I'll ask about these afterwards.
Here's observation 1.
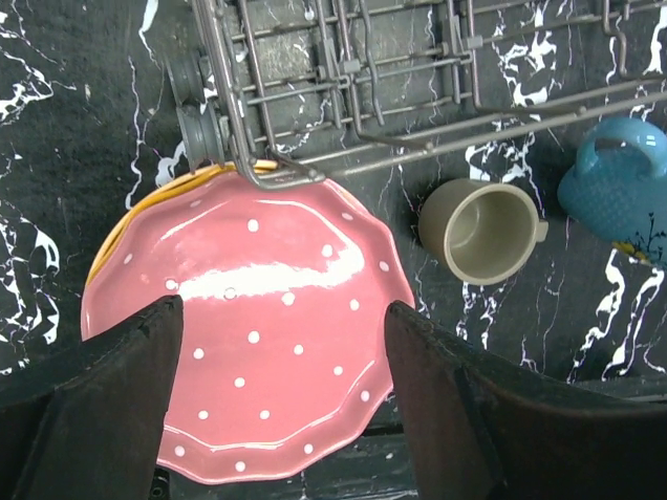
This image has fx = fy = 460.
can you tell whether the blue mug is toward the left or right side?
Right.
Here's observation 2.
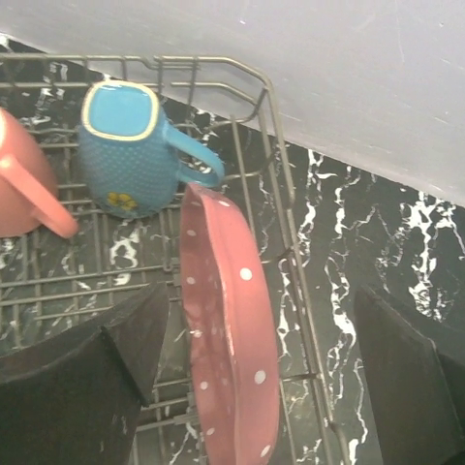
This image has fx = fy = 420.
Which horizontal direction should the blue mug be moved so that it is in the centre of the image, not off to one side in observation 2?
Right.
